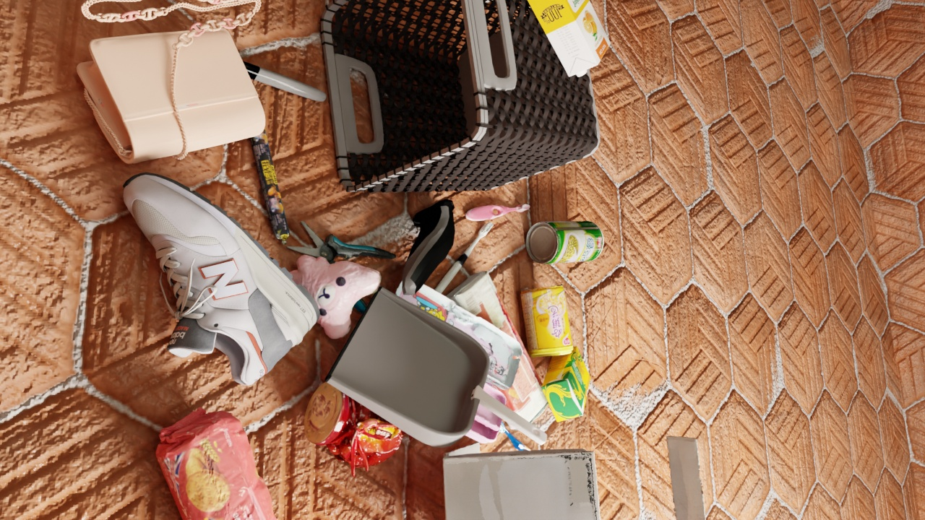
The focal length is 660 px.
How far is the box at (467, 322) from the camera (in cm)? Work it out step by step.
Edge pixels: (420, 287), (495, 438)
Actual span ≈ 21.6 cm
Span in pixels = √((495 − 420)² + (438 − 287)²) = 169 px
Distance from the camera = focal length × actual span / span in pixels = 660 × 21.6 / 169 = 84.4 cm
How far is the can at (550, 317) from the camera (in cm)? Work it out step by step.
Edge pixels: (543, 287), (552, 356)
Actual span ≈ 10.4 cm
Span in pixels = √((552 − 543)² + (356 − 287)²) = 70 px
Distance from the camera = focal length × actual span / span in pixels = 660 × 10.4 / 70 = 98.1 cm
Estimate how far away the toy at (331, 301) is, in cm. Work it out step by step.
Edge pixels: (299, 256), (361, 299)
Actual span ≈ 8.7 cm
Span in pixels = √((361 − 299)² + (299 − 256)²) = 75 px
Distance from the camera = focal length × actual span / span in pixels = 660 × 8.7 / 75 = 76.6 cm
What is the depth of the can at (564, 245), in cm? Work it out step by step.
Edge pixels: (525, 243), (603, 240)
Actual span ≈ 12.6 cm
Span in pixels = √((603 − 525)² + (243 − 240)²) = 78 px
Distance from the camera = focal length × actual span / span in pixels = 660 × 12.6 / 78 = 106.6 cm
